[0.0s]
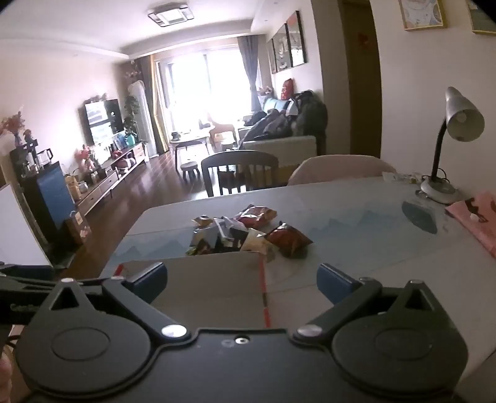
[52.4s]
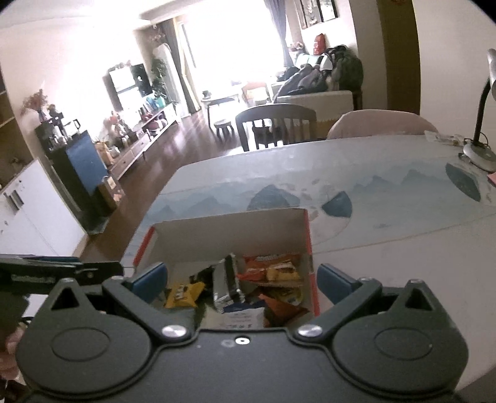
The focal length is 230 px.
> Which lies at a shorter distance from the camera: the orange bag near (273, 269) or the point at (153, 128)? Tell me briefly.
The orange bag near (273, 269) is the nearer one.
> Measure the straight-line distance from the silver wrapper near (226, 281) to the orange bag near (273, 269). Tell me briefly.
Somewhere around 0.08 m.
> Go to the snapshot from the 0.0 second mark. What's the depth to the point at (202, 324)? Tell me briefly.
The camera is 0.38 m from the point at (202, 324).
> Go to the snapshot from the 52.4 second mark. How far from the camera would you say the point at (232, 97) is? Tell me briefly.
About 3.31 m.
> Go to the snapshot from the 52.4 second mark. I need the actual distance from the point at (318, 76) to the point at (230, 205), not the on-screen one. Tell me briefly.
roughly 2.07 m
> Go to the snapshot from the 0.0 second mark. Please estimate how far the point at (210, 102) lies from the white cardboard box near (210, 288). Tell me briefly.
Close to 4.92 m.
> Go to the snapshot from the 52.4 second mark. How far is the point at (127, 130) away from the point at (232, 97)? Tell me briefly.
About 1.68 m apart.
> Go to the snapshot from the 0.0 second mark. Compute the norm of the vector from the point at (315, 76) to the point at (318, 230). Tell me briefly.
I'd say 2.17 m.
